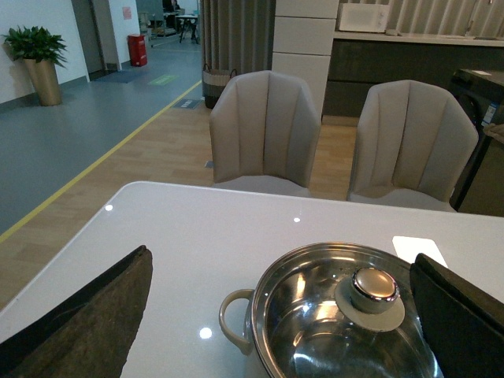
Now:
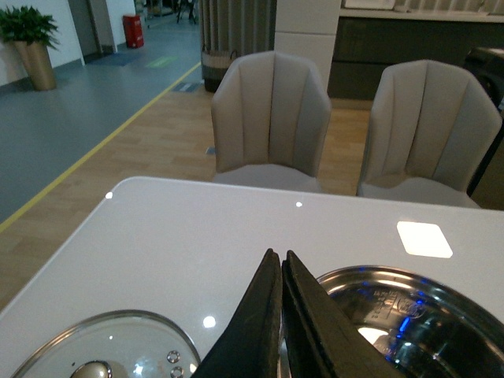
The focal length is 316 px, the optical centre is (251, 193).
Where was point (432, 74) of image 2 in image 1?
[414, 93]
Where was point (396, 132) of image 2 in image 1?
[382, 146]
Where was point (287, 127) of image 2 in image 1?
[280, 141]
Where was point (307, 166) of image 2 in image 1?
[299, 177]
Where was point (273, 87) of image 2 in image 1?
[267, 103]
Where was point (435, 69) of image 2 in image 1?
[417, 88]
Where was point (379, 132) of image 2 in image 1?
[365, 146]
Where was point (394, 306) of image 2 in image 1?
moved
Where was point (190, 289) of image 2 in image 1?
[185, 276]
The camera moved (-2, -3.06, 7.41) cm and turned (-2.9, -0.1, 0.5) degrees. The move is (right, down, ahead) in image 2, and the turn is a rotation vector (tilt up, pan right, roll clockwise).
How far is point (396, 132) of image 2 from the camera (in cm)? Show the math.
In image 1: (382, 146)
Lens distortion: small
Without the rotation = (382, 146) rotated by (2.9, 0.1, -0.5) degrees = (383, 128)
Disparity in x = 383 - 396 = -13 px
Pixels from centre = 383 - 251 = 132 px
Depth = (focal length * move right - pixels from centre * move ahead) / disparity = (316 * (-2) - 132 * 7.41) / (-13) = (-632 - 978.12) / (-13) = -1610.12 / (-13) = 123.9 cm
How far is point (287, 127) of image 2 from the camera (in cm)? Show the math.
In image 1: (280, 141)
Lens distortion: small
Without the rotation = (280, 141) rotated by (2.9, 0.1, -0.5) degrees = (280, 124)
Disparity in x = 280 - 287 = -7 px, too small to triangulate
Estimated depth: about 129.7 cm
